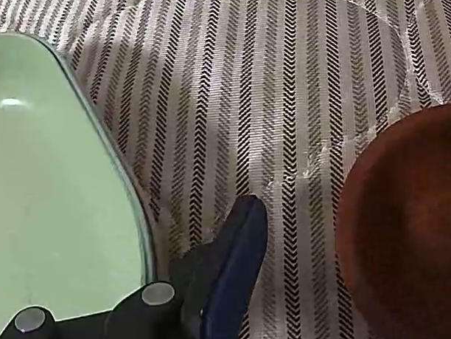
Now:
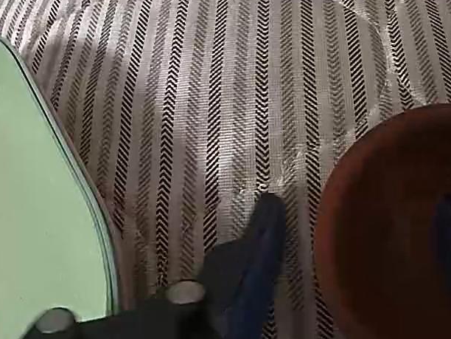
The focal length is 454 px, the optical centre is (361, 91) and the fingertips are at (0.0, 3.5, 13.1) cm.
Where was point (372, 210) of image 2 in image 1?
[390, 201]
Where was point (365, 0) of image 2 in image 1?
[386, 4]
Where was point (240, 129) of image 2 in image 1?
[269, 125]
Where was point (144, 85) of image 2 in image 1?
[179, 84]
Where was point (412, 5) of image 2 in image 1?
[431, 9]
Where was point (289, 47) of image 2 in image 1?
[315, 49]
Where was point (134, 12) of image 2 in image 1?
[168, 16]
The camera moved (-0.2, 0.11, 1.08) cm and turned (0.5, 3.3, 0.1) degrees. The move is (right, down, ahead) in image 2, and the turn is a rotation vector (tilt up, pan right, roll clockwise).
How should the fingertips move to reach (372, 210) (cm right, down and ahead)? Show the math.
Same point in image 1: (390, 201)
Lens distortion: small
With the camera's turn undone = (390, 201) rotated by (-0.5, -3.3, -0.1) degrees = (364, 205)
Parallax in x = 364 - 372 = -8 px, too small to triangulate
Estimated depth ≈ 10.9 cm
Right of the camera = (x - centre x) × depth / focal length = (372 - 361) × 10.9 / 454 = 0.3 cm
Down from the camera = (y - centre y) × depth / focal length = (210 - 91) × 10.9 / 454 = 2.9 cm
From the fingertips = (right, down, depth) - fingertips = (0.3, 2.9, 10.9) - (0.0, 3.5, 13.1) = (0.3, -0.6, -2.2) cm
Would the fingertips close on that exact spot? maybe
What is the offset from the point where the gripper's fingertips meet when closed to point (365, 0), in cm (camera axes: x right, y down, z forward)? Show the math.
Same point in image 1: (386, 4)
Lens distortion: small
With the camera's turn undone = (386, 4) rotated by (-0.5, -3.3, -0.1) degrees = (360, 8)
Parallax in y = 8 - 0 = 8 px, too small to triangulate
Estimated depth ≈ 17.0 cm
Right of the camera = (x - centre x) × depth / focal length = (365 - 361) × 17.0 / 454 = 0.1 cm
Down from the camera = (y - centre y) × depth / focal length = (0 - 91) × 17.0 / 454 = -3.4 cm
From the fingertips = (right, down, depth) - fingertips = (0.1, -3.4, 17.0) - (0.0, 3.5, 13.1) = (0.1, -6.9, 3.9) cm
Would the fingertips close on that exact spot? no
